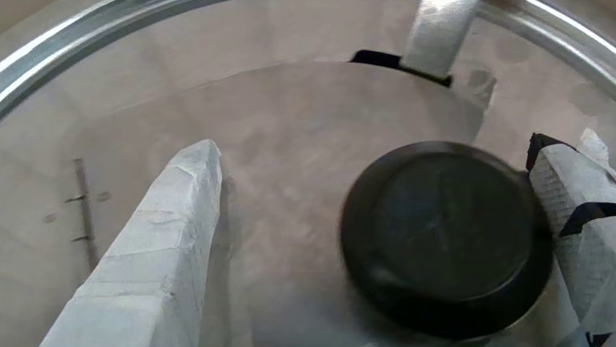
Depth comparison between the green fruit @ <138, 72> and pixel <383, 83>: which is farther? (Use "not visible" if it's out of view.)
not visible

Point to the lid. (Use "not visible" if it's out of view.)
<303, 126>

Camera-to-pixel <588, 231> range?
approximately 9.3 cm

